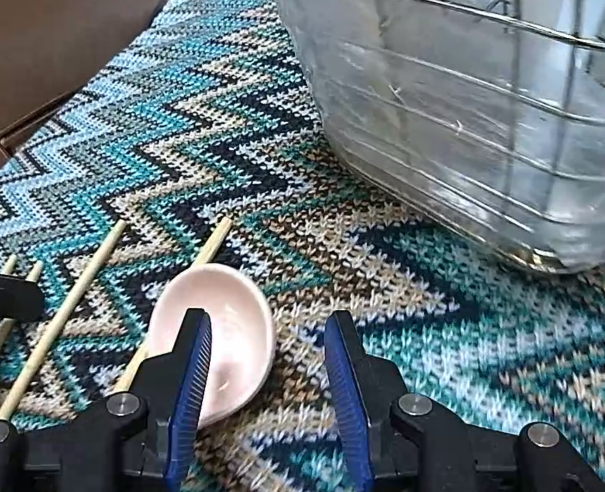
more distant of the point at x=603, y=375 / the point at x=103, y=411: The point at x=603, y=375.
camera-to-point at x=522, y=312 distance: 0.130 metres.
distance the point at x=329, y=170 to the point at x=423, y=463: 0.138 metres.
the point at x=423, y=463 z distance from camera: 0.068 metres.
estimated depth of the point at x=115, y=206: 0.209 metres.
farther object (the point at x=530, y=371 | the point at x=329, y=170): The point at x=329, y=170.
